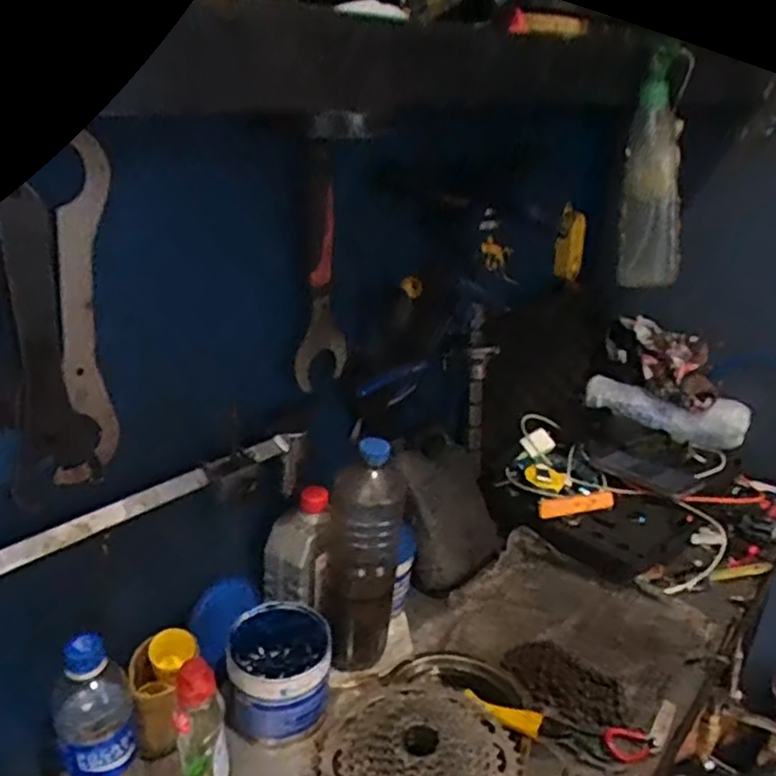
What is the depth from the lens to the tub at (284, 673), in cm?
70.7
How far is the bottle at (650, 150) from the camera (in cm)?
72.6
